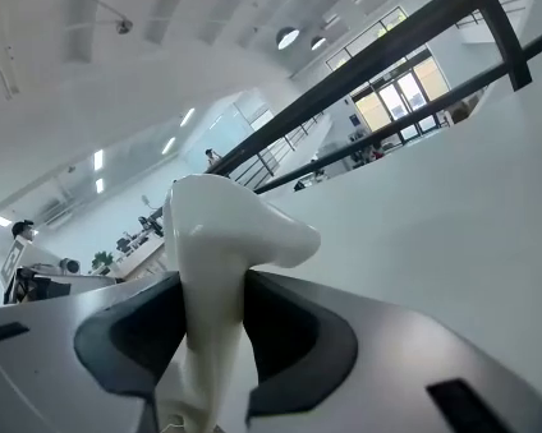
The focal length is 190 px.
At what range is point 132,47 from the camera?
2.000m

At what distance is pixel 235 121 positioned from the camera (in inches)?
215.42

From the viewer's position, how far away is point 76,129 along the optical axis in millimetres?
1545

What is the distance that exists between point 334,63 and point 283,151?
3951 millimetres

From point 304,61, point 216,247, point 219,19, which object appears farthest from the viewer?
point 304,61

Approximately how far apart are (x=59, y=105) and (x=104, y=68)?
3.328 ft

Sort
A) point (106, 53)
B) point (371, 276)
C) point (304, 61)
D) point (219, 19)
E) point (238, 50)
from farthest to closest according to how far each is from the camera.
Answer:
1. point (304, 61)
2. point (238, 50)
3. point (219, 19)
4. point (106, 53)
5. point (371, 276)

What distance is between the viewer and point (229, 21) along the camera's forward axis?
302.8 centimetres

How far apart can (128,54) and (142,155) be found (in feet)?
10.509

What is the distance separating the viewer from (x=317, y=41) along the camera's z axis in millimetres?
4506

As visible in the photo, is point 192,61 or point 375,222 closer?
point 375,222

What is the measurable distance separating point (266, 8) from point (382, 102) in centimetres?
451.1

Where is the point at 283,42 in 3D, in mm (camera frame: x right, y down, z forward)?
(455, -3383, 2993)

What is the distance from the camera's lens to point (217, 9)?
2544 mm

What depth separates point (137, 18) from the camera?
1566mm

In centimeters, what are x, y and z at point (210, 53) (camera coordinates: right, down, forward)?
(-124.4, -388.6, 343.4)

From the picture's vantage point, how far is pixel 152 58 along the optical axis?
2370 mm

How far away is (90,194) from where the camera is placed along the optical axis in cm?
416.2

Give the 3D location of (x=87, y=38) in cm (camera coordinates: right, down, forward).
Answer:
(-238.7, -242.4, 115.2)

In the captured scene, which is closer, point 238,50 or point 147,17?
point 147,17

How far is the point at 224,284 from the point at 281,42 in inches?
175.40

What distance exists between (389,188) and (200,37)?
5193 mm
